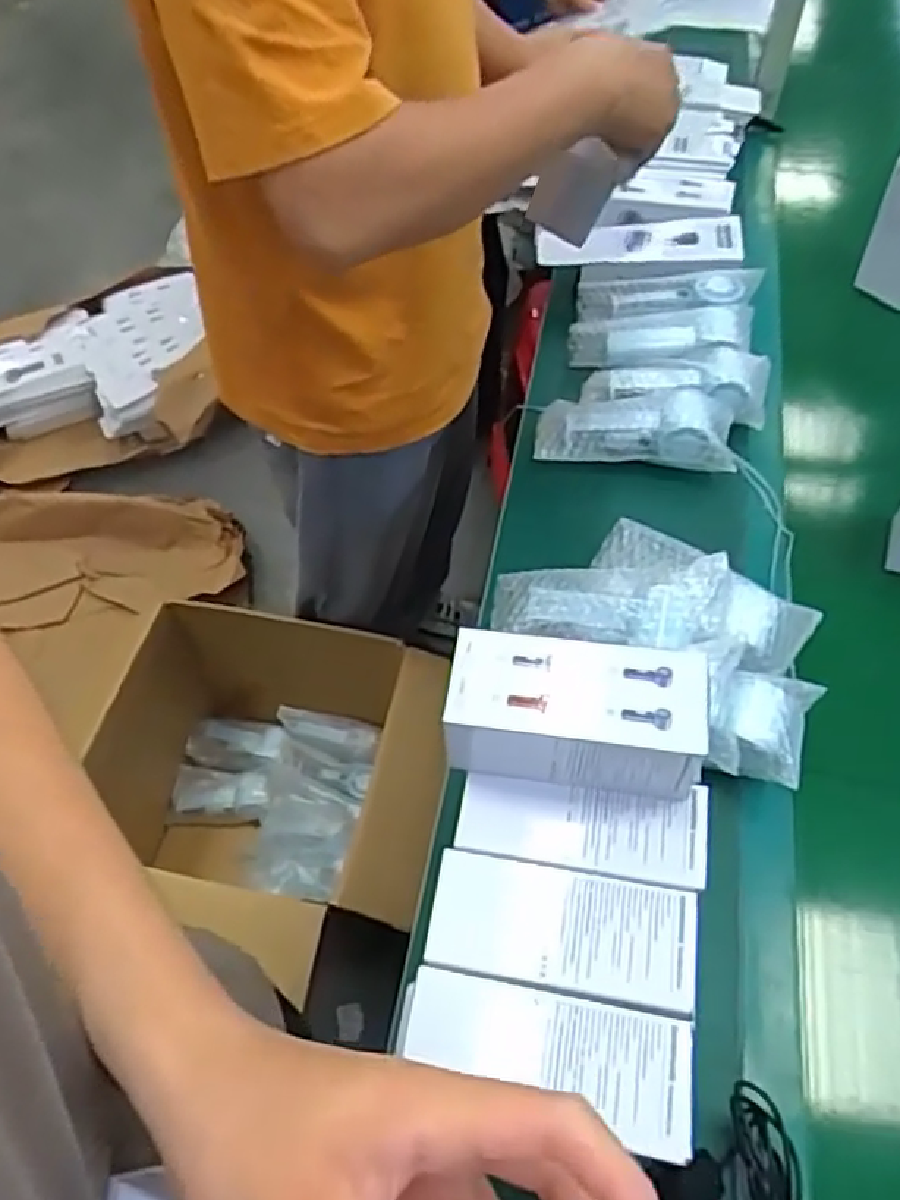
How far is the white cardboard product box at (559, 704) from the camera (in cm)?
58.3
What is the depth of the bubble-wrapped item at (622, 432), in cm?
96.2
